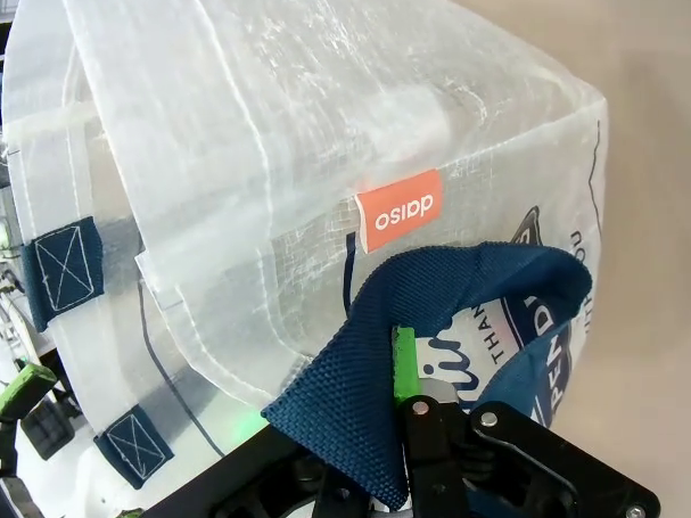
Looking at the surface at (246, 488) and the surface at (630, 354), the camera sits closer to the surface at (246, 488).
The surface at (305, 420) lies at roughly 9 centimeters from the camera.
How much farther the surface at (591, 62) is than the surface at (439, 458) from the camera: 17 centimeters.
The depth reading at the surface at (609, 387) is 33 centimeters.
